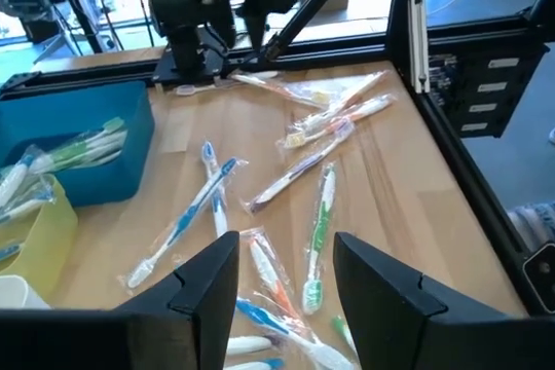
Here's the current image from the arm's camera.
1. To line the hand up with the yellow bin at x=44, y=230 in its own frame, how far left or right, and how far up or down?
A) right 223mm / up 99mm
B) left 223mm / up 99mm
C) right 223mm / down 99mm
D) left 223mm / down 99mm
D
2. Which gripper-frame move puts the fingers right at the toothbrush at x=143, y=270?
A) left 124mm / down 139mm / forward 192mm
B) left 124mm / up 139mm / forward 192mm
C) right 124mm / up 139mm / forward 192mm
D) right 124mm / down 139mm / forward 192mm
A
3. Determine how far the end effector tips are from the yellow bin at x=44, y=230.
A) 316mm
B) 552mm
A
